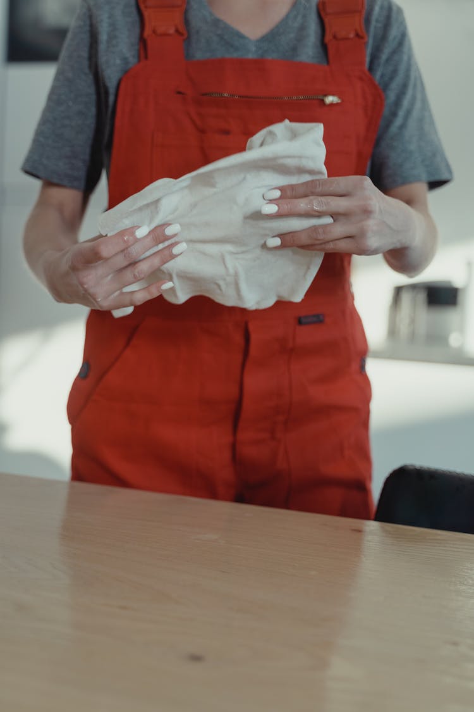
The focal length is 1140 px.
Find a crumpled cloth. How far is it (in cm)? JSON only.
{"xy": [233, 222], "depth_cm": 114.3}
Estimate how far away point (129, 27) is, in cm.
134.0
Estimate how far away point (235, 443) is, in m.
1.27
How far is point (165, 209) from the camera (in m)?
1.12
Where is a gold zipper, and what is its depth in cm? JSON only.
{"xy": [276, 98], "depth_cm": 130.3}
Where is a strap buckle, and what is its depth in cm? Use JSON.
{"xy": [164, 22], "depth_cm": 132.5}
